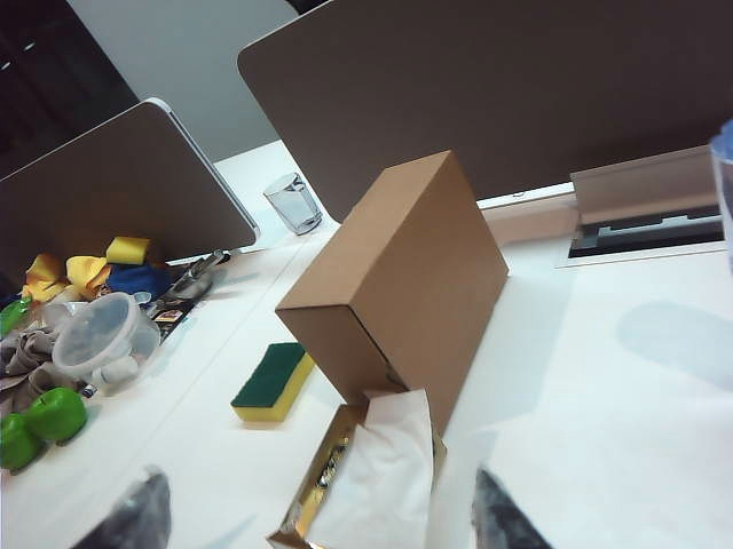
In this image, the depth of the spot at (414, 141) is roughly 71.7 cm.
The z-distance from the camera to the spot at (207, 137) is 291.0 cm.
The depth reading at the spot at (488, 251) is 58.3 cm.
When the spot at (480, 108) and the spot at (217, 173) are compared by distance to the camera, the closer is the spot at (480, 108).
